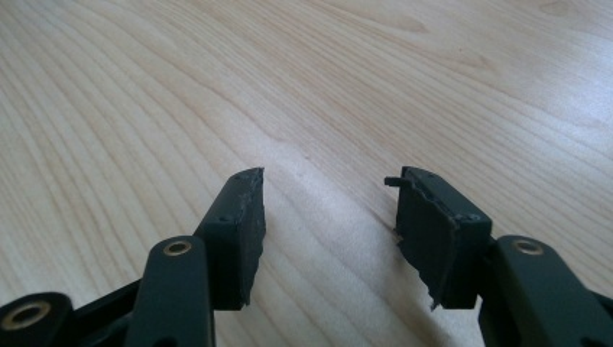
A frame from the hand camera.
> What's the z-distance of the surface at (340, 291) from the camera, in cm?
Close to 10.1 centimetres.
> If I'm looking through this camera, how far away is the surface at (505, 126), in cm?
About 12.7 centimetres.
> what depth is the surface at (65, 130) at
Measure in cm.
About 13.6 centimetres.
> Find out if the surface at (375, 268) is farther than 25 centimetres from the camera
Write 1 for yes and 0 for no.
0
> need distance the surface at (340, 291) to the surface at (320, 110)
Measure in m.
0.074 metres or so.
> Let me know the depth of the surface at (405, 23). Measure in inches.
6.3 inches, roughly.
